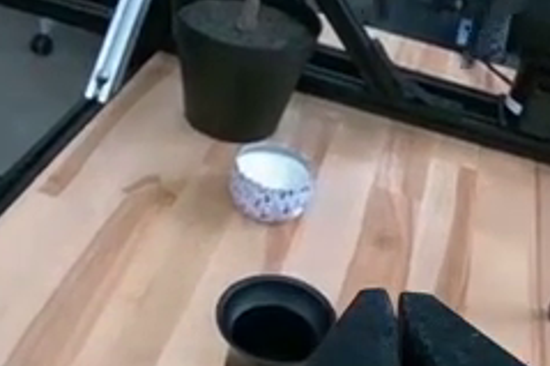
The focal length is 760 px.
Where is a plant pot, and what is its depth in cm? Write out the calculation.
Pixel: (238, 65)
Edges: (180, 62), (307, 62)
Size in the image = 307 − 180 = 127 px
Actual size ≈ 9.8 cm
Depth = focal length × actual size / size in the image = 760 × 9.8 / 127 = 58.6 cm
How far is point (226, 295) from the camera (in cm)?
20.3
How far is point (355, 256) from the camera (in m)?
0.543
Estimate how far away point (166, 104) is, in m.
0.642
